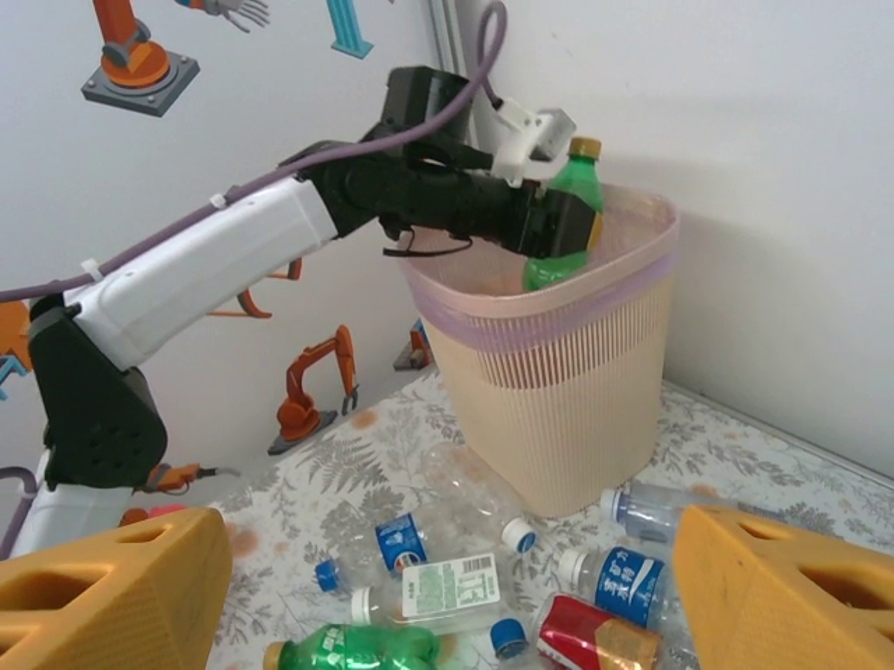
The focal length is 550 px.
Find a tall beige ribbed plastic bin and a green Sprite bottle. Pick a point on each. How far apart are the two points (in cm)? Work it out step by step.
Tall beige ribbed plastic bin: at (551, 370), depth ≈ 49.2 cm
Green Sprite bottle: at (337, 648), depth ≈ 47.3 cm
Gap in the image plane ≈ 30.5 cm
Depth gap = 49.2 - 47.3 = 1.9 cm
Total distance = sqrt(gap in the image plane^2 + depth gap^2) = sqrt(30.5^2 + 1.9^2) = 30.6 cm
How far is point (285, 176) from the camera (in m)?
0.408
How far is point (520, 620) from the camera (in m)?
0.510
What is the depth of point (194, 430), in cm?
78.0
